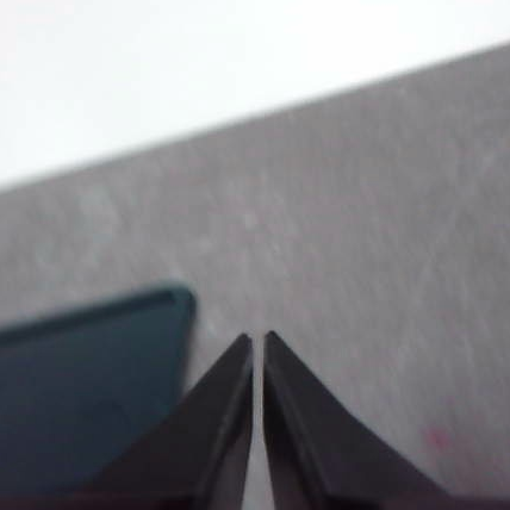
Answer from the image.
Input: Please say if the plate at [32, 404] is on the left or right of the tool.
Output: Left, that's it.
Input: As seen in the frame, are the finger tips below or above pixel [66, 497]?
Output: The finger tips appear above pixel [66, 497] in the frame.
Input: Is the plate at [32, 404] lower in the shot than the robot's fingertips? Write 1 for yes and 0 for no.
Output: 1.
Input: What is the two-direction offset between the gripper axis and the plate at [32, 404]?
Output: It's 14.4 cm left and 16.4 cm down.
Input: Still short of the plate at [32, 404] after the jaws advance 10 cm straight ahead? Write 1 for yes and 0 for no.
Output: 1
